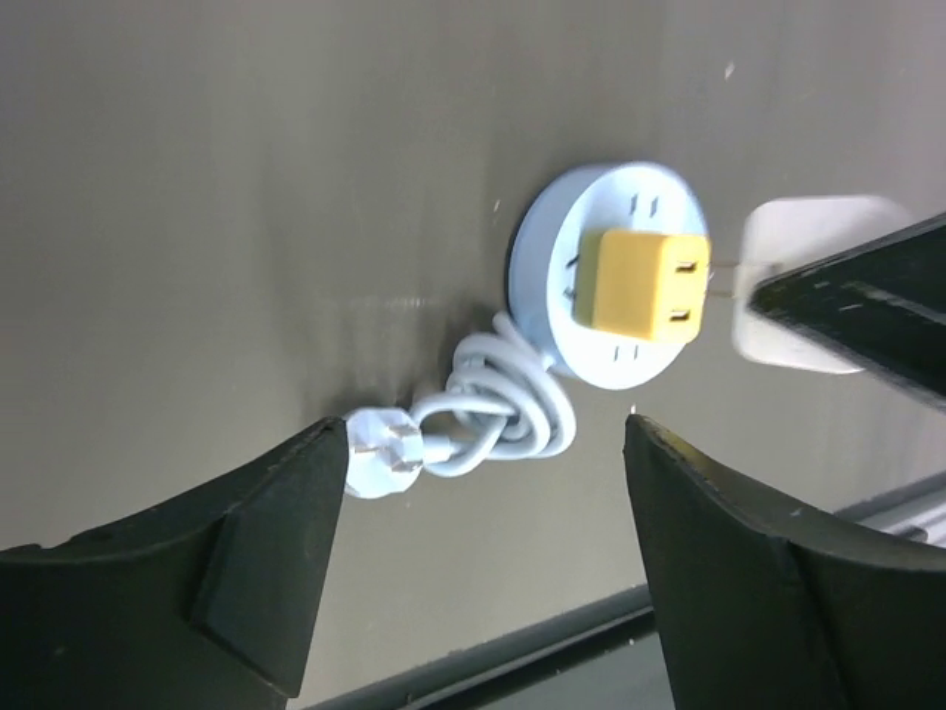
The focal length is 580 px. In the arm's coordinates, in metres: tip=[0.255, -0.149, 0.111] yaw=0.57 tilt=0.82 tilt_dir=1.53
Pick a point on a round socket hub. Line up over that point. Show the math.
Round socket hub: at (591, 207)
Where the gripper would land: (357, 356)
Gap right in the picture ≈ 0.091 m
Gap up in the picture ≈ 0.058 m
Picture right, in the arm's axes = (cos(yaw), sin(yaw)) = (cos(0.57), sin(0.57)) = (0.842, 0.540)
Picture up, in the arm's axes = (-sin(yaw), cos(yaw)) = (-0.540, 0.842)
Move = gap right × picture right + gap up × picture up = 0.091 × (0.842, 0.540) + 0.058 × (-0.540, 0.842) = (0.045, 0.098) m
New position = tip + move = (0.255, -0.149) + (0.045, 0.098) = (0.300, -0.051) m
Length of the move = √(0.045² + 0.098²) = 0.108 m
Lined up before the move (within 0.02 m)? 0.108 ≥ 0.02, so no
